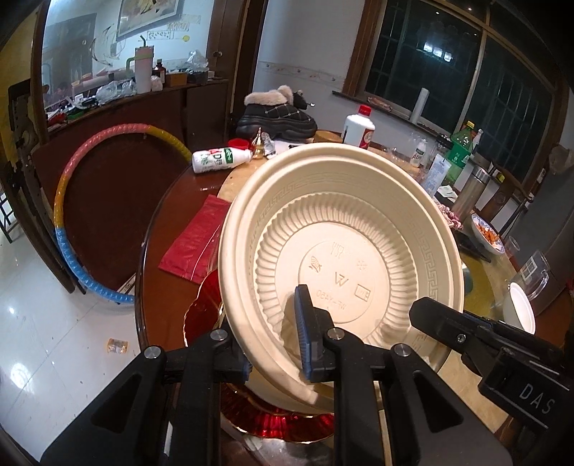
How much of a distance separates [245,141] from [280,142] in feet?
0.465

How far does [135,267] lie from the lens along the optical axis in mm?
1092

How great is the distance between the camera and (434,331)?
8.8 centimetres

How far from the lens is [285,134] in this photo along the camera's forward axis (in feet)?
2.113

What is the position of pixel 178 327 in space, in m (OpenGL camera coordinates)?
(-0.122, -0.116, -0.239)

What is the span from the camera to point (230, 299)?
75 mm

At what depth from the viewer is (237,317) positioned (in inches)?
2.87

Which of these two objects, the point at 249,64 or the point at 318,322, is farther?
the point at 249,64

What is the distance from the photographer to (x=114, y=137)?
724 mm

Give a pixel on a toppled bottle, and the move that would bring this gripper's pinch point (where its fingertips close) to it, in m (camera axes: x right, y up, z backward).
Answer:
[219,159], offset (-0.129, 0.204, -0.338)

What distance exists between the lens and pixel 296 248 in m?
0.138

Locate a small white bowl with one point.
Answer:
(520, 311)

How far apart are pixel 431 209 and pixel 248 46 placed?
1807 millimetres

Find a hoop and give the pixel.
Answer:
(71, 186)

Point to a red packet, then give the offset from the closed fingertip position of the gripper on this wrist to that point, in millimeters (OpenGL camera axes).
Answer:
(193,247), offset (-123, 16, -181)

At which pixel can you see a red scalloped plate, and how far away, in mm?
[201, 315], 181 mm

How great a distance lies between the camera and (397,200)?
136mm

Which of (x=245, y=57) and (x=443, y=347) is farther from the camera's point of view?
(x=245, y=57)

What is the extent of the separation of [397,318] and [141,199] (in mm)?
1219

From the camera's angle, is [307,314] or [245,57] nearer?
[307,314]

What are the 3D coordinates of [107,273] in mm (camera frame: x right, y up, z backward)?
(-893, -205, -906)

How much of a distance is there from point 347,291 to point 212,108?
151.6 centimetres

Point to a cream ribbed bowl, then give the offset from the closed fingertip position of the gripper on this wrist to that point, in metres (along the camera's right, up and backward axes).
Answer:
[340,251], offset (0.044, 0.024, -0.014)
